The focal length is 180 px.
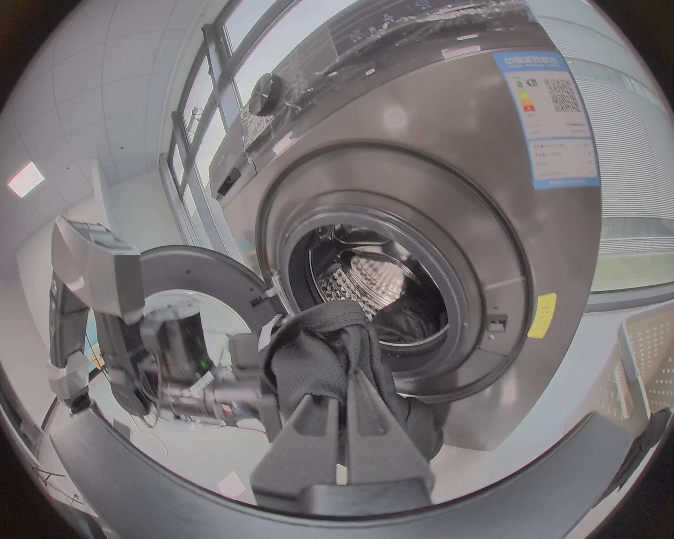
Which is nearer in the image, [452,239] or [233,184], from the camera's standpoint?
[452,239]

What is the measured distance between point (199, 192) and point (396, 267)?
8.977 ft

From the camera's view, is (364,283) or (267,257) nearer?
(267,257)

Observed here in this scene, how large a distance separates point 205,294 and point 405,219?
0.368m

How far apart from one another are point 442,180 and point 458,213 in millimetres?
32

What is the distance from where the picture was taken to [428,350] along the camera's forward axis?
0.288 meters

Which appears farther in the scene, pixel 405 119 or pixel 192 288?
pixel 192 288

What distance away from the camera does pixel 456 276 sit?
16.5cm

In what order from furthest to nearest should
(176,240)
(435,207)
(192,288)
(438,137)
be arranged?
(176,240) > (192,288) > (435,207) > (438,137)

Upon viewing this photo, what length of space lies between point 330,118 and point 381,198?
0.098m

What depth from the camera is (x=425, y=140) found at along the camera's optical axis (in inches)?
4.75

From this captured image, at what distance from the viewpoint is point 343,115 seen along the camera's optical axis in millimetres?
144

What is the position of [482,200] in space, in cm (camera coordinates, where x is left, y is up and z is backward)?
(-11.8, 5.6, -11.8)

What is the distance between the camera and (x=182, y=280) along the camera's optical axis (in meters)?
0.285

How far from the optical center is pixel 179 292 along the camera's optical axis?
0.928 feet

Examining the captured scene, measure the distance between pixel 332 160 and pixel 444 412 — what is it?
17.62 inches

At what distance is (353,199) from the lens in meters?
0.196

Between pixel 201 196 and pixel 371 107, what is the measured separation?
2786mm

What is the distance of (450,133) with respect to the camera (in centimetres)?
10.7

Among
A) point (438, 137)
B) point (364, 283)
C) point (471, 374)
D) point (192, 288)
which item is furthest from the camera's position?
point (364, 283)

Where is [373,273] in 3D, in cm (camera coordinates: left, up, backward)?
(-11.9, -1.2, -59.2)

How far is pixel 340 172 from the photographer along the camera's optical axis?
18.6 centimetres

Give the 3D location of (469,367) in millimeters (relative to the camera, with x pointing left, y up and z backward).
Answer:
(-182, -135, -197)
